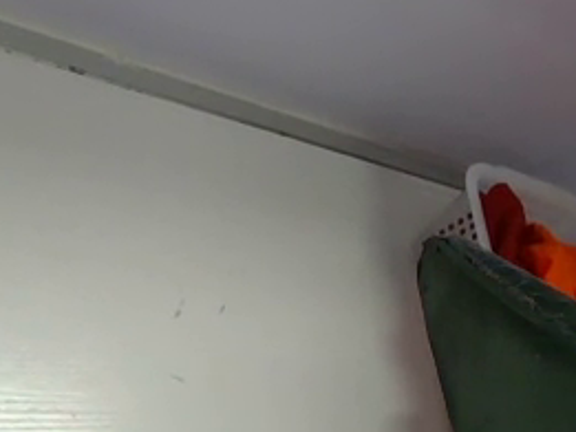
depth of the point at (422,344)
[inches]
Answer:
Approximately 34.3 inches
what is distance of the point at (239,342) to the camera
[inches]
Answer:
Approximately 27.8 inches
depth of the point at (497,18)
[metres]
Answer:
Approximately 0.788 metres
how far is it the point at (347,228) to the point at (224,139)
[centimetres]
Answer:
Approximately 15.9 centimetres
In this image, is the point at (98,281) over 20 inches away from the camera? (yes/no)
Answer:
Yes
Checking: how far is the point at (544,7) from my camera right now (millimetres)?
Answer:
Approximately 783 millimetres
